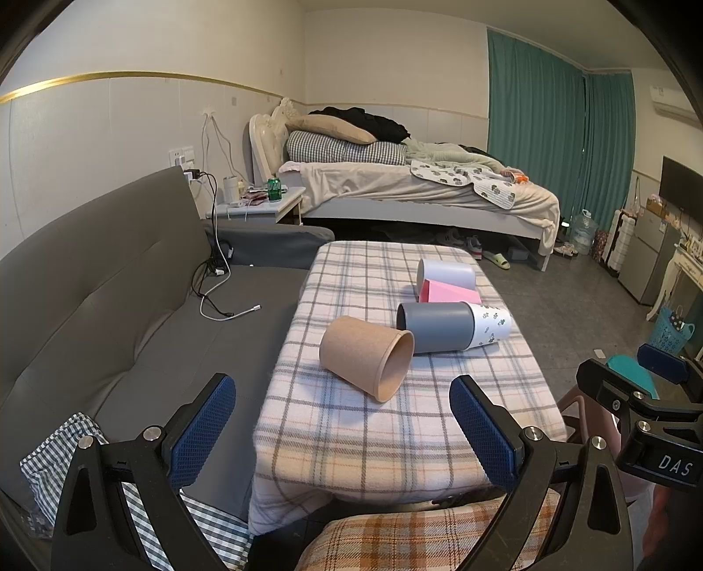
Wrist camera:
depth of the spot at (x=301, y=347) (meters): 0.39
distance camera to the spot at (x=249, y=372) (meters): 0.61
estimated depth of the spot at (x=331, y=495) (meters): 0.24
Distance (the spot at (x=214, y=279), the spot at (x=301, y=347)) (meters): 0.72
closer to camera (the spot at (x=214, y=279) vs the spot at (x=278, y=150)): spot at (x=214, y=279)
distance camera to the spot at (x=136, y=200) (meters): 0.62
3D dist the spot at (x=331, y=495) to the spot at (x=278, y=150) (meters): 1.89
